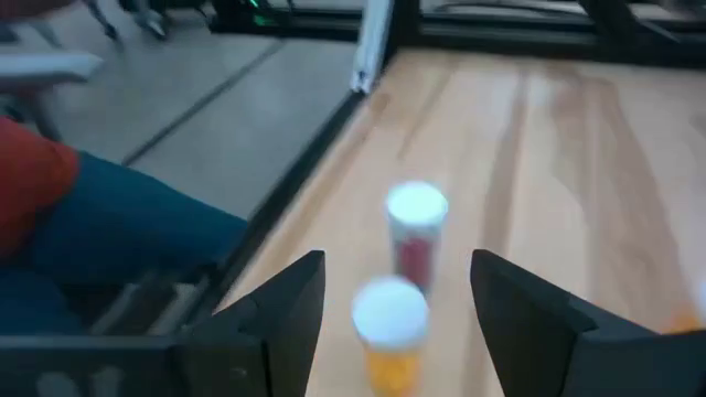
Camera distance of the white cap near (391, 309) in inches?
approximately 4.8 inches
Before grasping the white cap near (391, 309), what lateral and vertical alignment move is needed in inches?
right 0.1 inches, down 0.9 inches
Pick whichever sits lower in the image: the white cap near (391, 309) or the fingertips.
the white cap near (391, 309)
